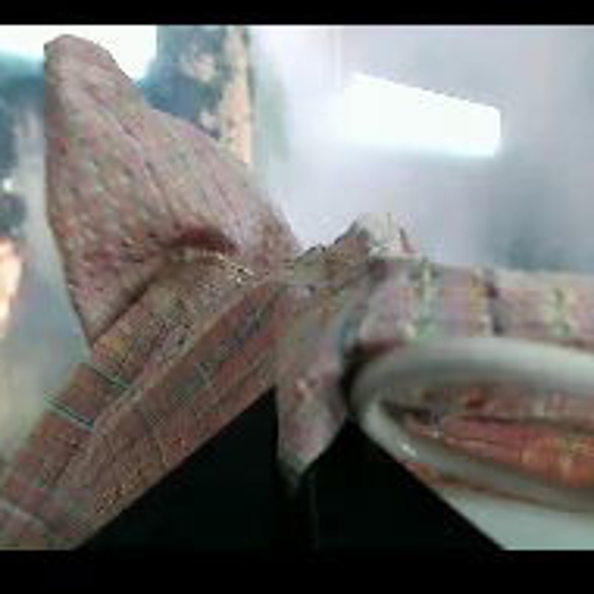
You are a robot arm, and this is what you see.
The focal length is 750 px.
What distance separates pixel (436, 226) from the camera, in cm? 49.7 cm.
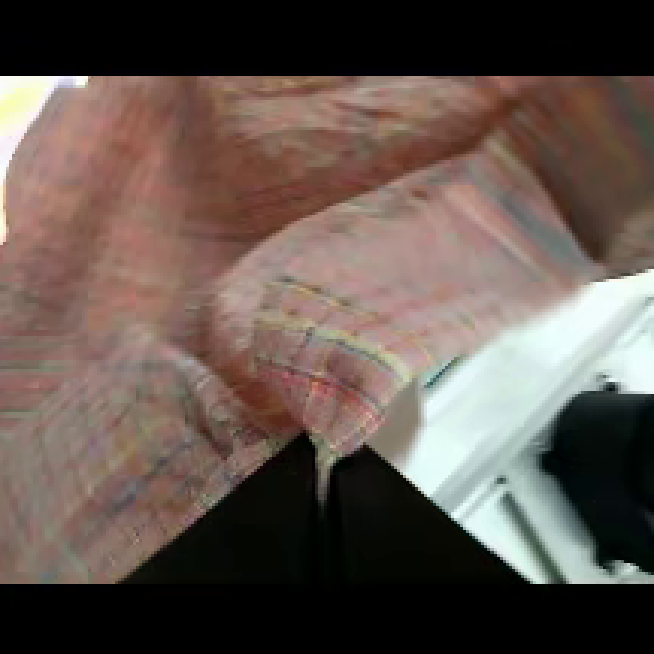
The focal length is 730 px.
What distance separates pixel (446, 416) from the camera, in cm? 57.8 cm.
